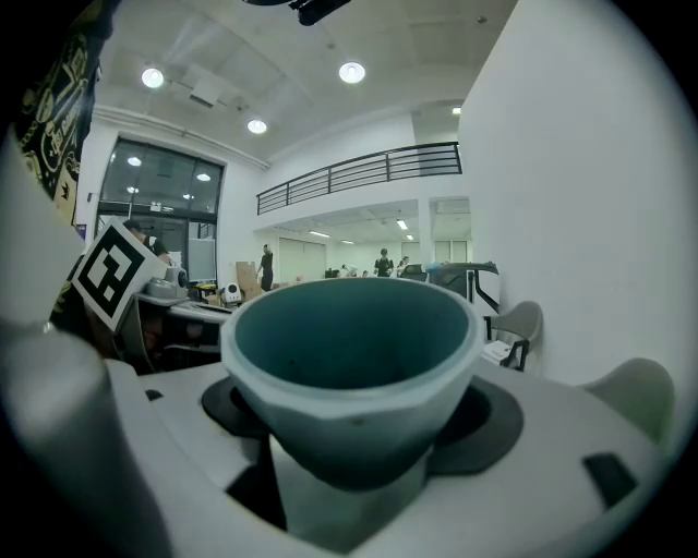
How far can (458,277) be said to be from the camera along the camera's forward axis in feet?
4.458

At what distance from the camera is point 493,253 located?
1623 mm

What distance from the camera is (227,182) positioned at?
4.168 m

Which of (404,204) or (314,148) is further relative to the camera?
(314,148)

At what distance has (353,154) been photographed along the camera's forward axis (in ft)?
11.948

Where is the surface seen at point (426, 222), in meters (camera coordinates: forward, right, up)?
(2.867, 1.353, 0.985)

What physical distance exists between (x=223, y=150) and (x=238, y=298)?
16.332ft

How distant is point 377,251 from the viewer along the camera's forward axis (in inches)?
278.39

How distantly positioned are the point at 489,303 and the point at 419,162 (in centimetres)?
314.4

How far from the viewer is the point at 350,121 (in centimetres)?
347.5

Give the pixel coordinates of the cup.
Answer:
(354,366)

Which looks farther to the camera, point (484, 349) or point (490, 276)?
point (490, 276)

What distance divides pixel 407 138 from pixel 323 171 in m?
2.287

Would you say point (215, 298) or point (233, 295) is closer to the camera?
point (233, 295)

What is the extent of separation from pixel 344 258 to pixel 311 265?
161.6cm

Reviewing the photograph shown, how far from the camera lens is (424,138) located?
3.164 m

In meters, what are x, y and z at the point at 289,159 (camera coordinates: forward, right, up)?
(4.656, -2.175, 3.884)

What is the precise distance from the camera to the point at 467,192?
2473 millimetres
